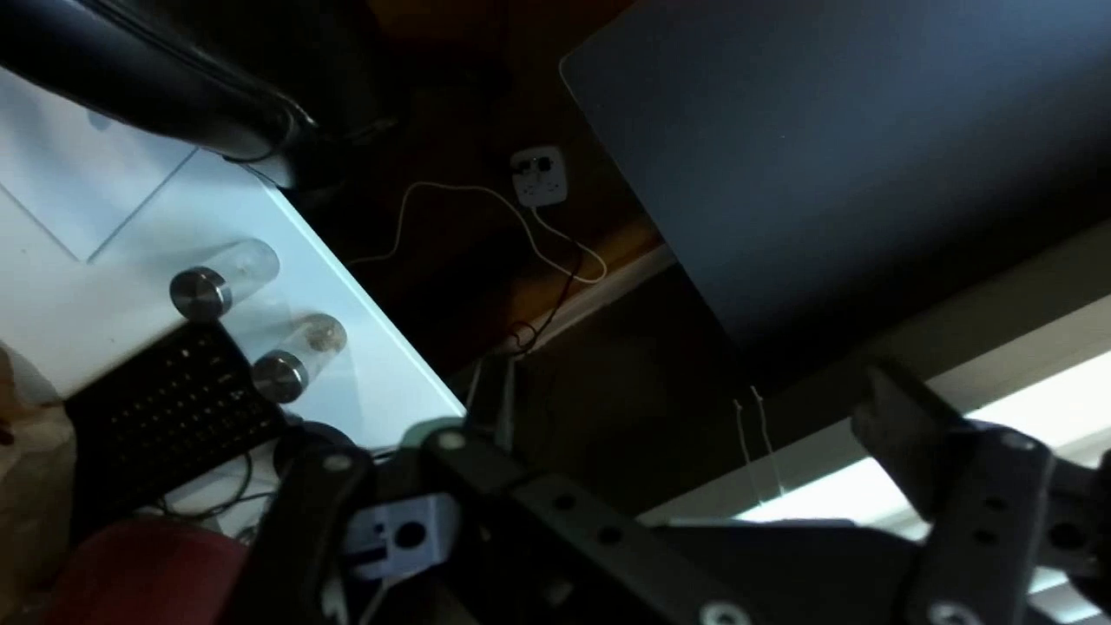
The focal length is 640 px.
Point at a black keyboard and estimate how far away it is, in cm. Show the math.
Location: (174, 417)
Opposite edges: (118, 365), (182, 484)
Span in pixels = sqrt((182 - 118)^2 + (484 - 365)^2) = 135 px
Actual span ≈ 13.9 cm
Distance = focal length * actual span / span in pixels = 640 * 13.9 / 135 = 65.9 cm
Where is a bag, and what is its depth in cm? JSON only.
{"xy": [34, 485], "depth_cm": 60.9}
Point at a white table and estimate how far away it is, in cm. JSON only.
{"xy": [383, 347], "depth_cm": 60.4}
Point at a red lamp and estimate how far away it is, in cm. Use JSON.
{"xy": [144, 572], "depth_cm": 42.0}
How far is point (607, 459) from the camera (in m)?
0.730
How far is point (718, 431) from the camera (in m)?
0.627
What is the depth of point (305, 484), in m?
0.102
